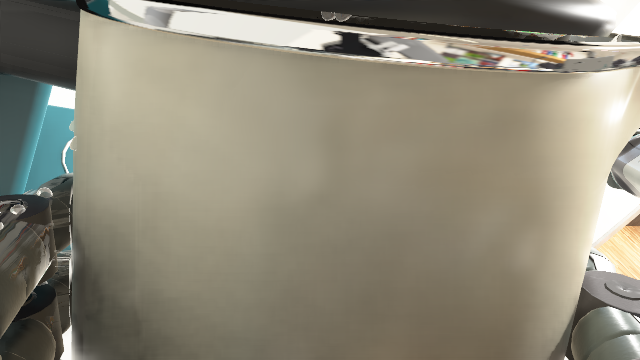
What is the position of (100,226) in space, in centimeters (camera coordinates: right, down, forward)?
(-3.9, 0.8, 8.2)

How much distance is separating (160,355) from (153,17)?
0.180 ft

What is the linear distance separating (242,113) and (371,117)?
1.7 centimetres

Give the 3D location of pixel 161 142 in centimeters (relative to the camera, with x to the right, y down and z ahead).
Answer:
(-2.4, -0.6, 6.8)

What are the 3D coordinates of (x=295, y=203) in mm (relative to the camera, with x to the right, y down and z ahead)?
(-3, 3, 64)

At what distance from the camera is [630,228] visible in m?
5.440

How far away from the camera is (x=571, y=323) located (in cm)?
10.1

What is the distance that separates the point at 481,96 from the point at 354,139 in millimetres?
18

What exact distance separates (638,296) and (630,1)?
4.373m

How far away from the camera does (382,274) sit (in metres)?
0.066

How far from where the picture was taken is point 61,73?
0.116m

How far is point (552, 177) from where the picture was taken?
0.071 m

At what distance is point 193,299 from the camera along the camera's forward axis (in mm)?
72

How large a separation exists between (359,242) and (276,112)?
0.022 metres

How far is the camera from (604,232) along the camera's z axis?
344.4 cm

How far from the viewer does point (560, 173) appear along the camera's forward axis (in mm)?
72

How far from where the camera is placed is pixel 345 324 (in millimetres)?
69

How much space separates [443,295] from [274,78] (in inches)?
1.60
